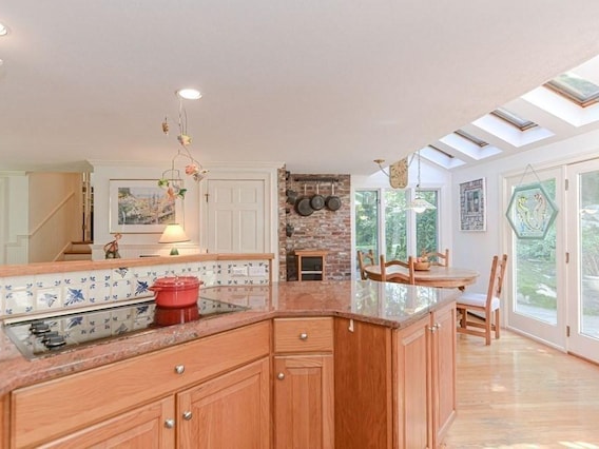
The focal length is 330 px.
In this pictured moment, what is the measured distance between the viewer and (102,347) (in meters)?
1.05

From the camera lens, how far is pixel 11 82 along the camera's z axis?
1876 millimetres

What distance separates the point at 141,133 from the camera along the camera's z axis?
289cm

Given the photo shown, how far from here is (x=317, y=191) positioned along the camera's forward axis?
18.1 ft

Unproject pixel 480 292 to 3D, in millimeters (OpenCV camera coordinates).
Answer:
(2563, 966, 4862)

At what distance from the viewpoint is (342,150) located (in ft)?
12.2

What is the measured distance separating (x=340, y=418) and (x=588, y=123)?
3.31 m

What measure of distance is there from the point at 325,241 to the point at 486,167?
8.31ft

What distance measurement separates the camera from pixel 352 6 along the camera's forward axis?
1.27 meters

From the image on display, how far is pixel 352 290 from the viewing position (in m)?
2.14

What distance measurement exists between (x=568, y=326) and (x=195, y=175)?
12.4 feet

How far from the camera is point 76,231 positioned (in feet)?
20.3

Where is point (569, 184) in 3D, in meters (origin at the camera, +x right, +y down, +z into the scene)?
(2.64, -0.39, 3.38)

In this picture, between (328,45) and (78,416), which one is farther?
(328,45)

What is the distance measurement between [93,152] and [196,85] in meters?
2.30

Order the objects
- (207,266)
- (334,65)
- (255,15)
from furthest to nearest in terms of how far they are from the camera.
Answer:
(207,266), (334,65), (255,15)

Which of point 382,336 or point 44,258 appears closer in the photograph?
point 382,336

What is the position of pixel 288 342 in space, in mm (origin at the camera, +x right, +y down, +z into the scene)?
(-54, 556, 1581)

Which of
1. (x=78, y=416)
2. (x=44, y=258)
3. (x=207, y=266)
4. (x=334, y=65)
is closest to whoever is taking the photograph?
(x=78, y=416)

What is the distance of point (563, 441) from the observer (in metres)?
2.03

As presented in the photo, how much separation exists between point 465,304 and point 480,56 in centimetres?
287

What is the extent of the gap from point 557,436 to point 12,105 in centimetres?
410

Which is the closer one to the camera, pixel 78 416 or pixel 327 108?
pixel 78 416
